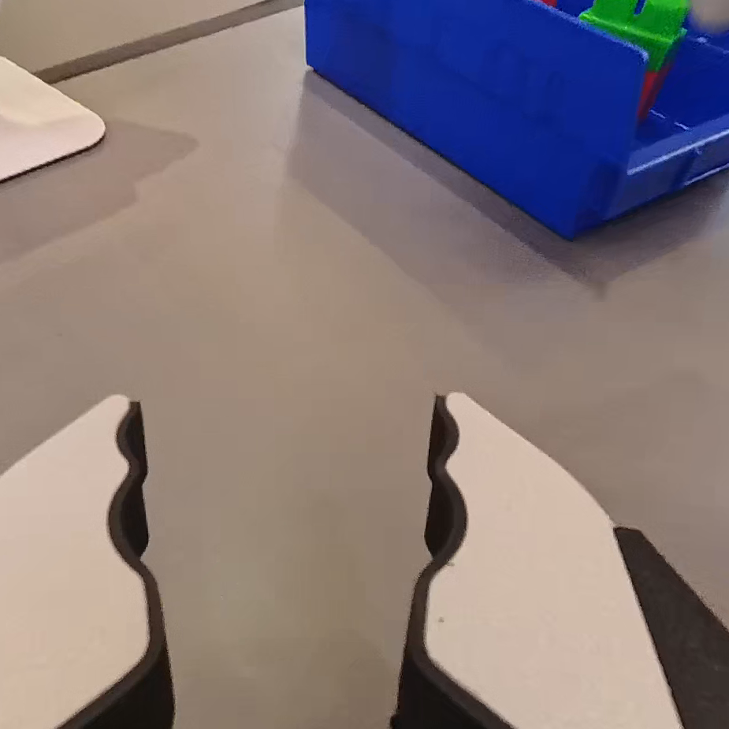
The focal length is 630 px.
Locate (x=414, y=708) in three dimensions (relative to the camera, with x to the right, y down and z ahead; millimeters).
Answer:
(5, 41, 71)

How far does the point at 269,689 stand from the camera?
0.615ft

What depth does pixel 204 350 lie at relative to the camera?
291mm

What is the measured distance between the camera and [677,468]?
0.280 metres

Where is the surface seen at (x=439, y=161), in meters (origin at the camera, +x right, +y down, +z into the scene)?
(0.043, -0.128, 0.444)

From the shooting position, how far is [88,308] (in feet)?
0.984

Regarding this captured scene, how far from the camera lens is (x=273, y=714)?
7.19 inches

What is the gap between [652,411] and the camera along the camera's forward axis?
0.994 feet

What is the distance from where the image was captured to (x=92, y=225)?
0.347 metres

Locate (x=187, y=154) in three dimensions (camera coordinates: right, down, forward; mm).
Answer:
(-116, -129, 412)

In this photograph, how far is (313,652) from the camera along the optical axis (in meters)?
0.199

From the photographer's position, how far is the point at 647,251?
1.300ft
